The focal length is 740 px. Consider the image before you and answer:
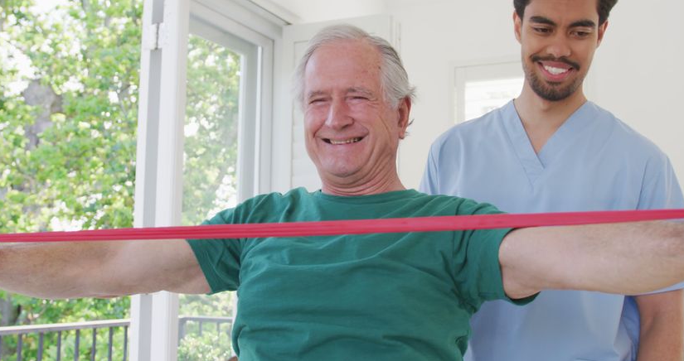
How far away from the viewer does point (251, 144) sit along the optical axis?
141 inches

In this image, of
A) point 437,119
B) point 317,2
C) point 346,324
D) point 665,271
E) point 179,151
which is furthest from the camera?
point 437,119

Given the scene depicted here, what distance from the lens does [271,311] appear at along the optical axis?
1.15m

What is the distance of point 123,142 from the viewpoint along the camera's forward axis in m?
8.43

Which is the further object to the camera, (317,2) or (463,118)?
(463,118)

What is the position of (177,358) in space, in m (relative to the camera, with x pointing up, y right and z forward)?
(-0.72, -0.66, 2.97)

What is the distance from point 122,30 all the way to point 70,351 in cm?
374

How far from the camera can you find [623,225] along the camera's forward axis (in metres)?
0.88

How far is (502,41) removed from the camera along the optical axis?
4358 mm

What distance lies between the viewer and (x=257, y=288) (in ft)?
3.90

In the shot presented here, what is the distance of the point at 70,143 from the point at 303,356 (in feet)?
25.8

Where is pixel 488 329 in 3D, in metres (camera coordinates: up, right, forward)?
(-0.29, 0.29, 1.45)

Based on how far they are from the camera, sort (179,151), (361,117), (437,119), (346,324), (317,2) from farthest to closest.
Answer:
(437,119) → (317,2) → (179,151) → (361,117) → (346,324)

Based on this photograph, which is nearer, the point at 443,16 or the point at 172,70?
the point at 172,70

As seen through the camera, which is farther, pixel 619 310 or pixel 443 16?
pixel 443 16

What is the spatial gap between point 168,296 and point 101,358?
6403 millimetres

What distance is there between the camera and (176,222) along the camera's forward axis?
279 centimetres

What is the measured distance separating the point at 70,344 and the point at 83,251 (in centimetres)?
772

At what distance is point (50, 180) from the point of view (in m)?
8.33

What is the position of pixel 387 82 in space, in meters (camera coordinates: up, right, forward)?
(0.18, 0.08, 1.36)

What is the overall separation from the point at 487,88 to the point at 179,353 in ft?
7.95

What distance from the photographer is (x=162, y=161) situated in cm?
283

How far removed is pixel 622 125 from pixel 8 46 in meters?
8.04
